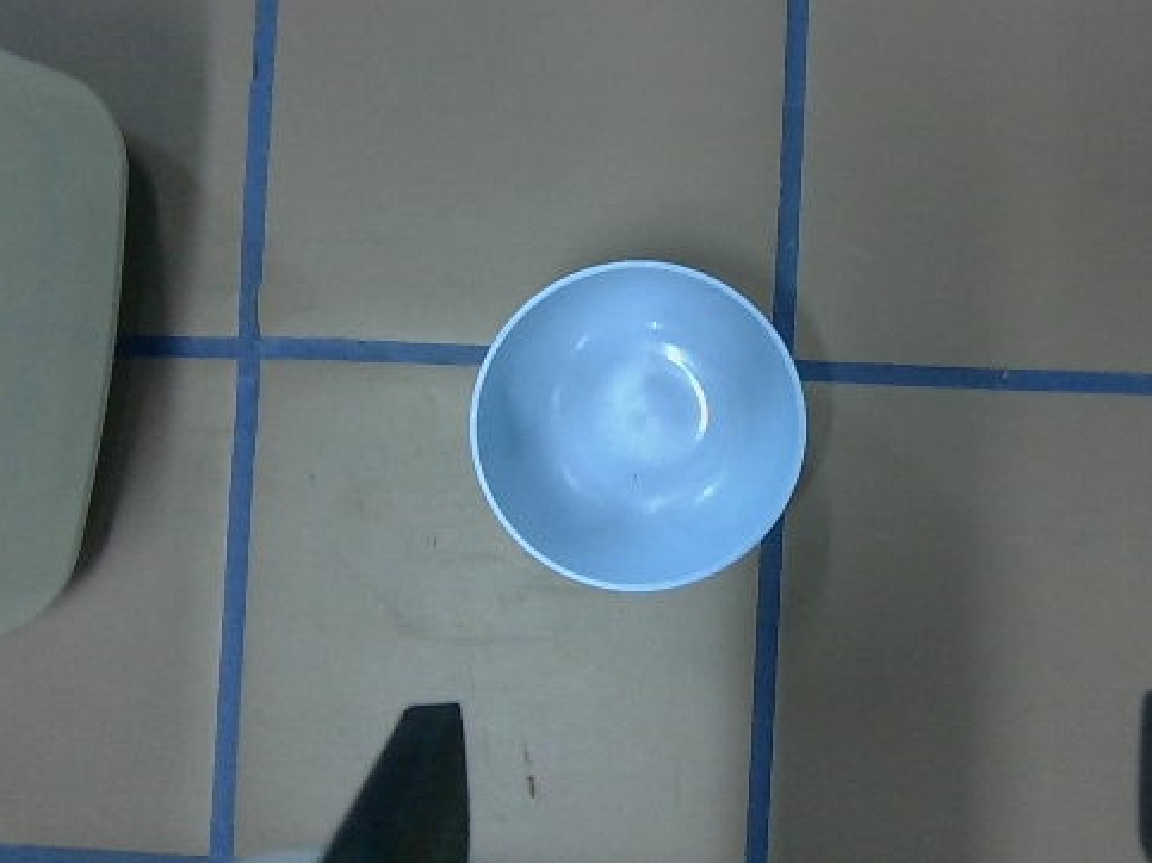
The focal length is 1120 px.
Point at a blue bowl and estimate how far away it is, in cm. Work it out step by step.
Location: (638, 406)
Opposite edges: (471, 425), (804, 425)
Apparent size = 804 - 471 = 333 px
True size ≈ 13.8 cm
Depth = focal length · true size / apparent size = 1120 · 13.8 / 333 = 46.4 cm
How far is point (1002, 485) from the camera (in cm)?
49.9
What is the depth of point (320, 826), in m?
0.504
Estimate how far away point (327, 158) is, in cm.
49.2
